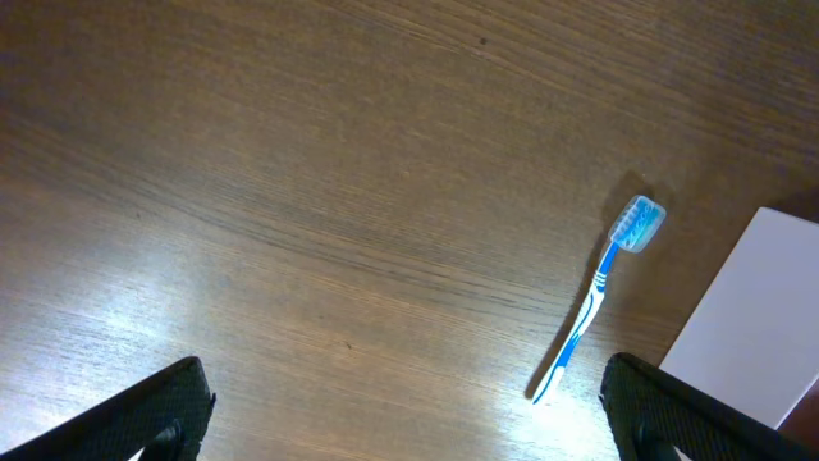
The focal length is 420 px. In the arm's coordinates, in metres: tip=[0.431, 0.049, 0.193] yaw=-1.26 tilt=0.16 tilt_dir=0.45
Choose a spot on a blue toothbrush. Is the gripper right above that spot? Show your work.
Blue toothbrush: at (641, 218)
Where the gripper would land: (416, 193)
Offset right in the image ≈ 0.152 m
Offset up in the image ≈ -0.012 m
Image right, in the arm's axes = (cos(yaw), sin(yaw)) = (cos(-1.26), sin(-1.26)) = (0.306, -0.952)
Image up, in the arm's axes = (-sin(yaw), cos(yaw)) = (0.952, 0.306)
Move = offset right × image right + offset up × image up = 0.152 × (0.306, -0.952) + (-0.012) × (0.952, 0.306) = (0.035, -0.148) m
Goal = tip + move = (0.431, 0.049) + (0.035, -0.148) = (0.466, -0.099) m
Length of the move = √(0.035² + (-0.148)²) = 0.152 m
Lined up (within 0.02 m)? 0.152 ≥ 0.02, so no
